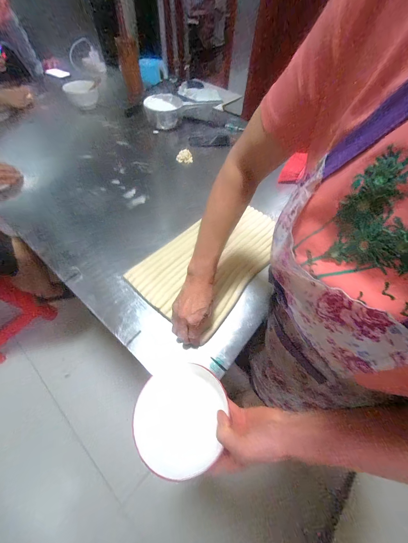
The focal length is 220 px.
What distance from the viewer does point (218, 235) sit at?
0.377m

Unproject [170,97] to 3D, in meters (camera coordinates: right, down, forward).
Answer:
(-0.152, -0.791, 0.984)

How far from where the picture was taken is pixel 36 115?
3.623ft

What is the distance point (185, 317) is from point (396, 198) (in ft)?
1.035

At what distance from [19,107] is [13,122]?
0.079 metres

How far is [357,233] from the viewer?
0.617 ft

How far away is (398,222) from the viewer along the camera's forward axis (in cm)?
15.9

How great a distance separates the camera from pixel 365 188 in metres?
0.174

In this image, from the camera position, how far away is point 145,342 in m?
0.452

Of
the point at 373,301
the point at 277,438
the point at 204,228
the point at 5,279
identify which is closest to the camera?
the point at 373,301

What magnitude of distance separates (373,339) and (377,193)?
120 mm

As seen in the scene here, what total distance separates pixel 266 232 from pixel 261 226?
1.20 inches

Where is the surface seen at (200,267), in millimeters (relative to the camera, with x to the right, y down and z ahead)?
(-6, -7, 403)

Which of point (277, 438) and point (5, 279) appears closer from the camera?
point (277, 438)

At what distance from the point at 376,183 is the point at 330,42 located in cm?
14.5

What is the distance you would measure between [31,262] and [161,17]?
186.5 centimetres

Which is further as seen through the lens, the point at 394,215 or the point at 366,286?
the point at 366,286

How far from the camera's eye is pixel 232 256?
571 mm

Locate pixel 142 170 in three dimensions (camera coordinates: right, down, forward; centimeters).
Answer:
(-22.7, -37.6, 80.2)

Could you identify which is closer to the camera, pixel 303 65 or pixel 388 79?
pixel 388 79

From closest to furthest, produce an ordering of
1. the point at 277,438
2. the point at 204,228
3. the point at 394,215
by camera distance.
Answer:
the point at 394,215, the point at 277,438, the point at 204,228

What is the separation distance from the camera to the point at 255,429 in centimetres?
28.0

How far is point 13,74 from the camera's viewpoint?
1330 mm
